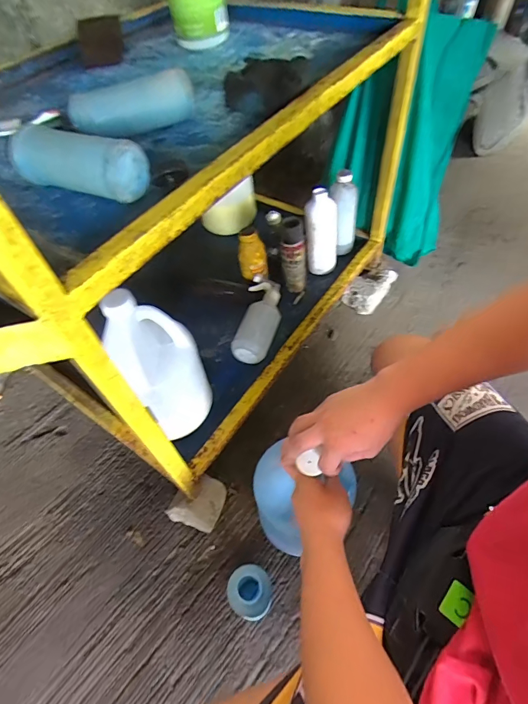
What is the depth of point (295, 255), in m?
0.815
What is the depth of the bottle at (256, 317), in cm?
80.9
